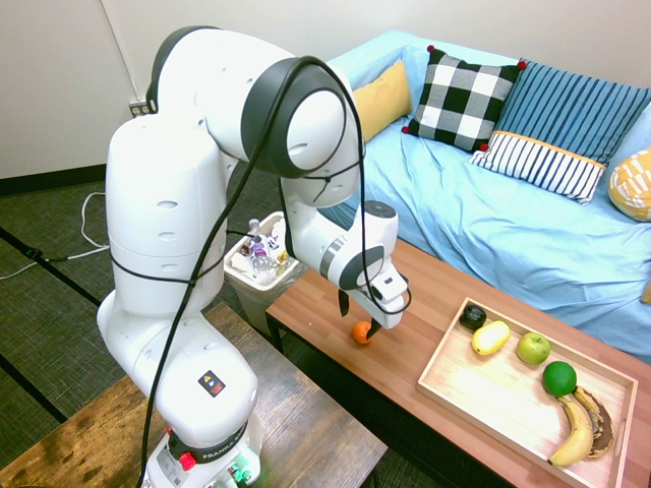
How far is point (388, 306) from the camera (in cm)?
80.9
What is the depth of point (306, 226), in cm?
74.2
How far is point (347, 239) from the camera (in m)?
0.719
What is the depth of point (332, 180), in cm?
51.9
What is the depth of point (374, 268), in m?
0.736
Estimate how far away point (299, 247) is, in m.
0.753
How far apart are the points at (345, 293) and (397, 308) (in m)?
0.159
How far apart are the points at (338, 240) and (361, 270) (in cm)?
6.9
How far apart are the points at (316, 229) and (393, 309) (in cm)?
23.2
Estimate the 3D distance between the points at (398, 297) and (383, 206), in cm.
19.5
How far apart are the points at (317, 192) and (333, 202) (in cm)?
3.0
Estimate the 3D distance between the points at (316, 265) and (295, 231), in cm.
7.4
